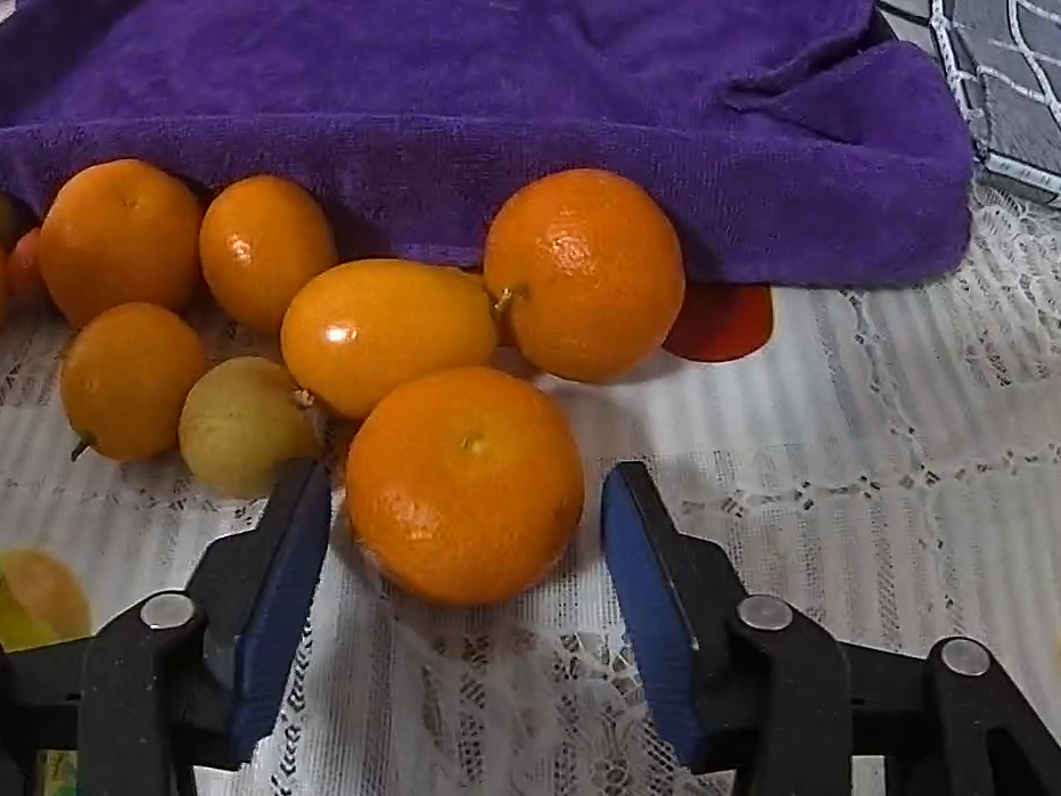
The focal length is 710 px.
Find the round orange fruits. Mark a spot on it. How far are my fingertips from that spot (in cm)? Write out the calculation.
Where the fingertips would meet: pixel (467, 492), depth ≈ 12.9 cm
Round orange fruits: pixel (271, 322), depth ≈ 14.7 cm
Forward = object depth − fingertip depth = 14.7 − 12.9 = 1.8 cm
Right of the fingertips ≈ -4.2 cm
Down from the fingertips ≈ -3.1 cm
Distance = √(forward² + right² + down²) = √(1.8² + (-4.2)² + (-3.1)²) = 5.5 cm
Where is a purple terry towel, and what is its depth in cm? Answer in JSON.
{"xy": [453, 38], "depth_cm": 23.3}
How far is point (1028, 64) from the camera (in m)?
0.185
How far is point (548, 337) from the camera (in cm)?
13.0
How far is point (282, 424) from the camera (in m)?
0.123
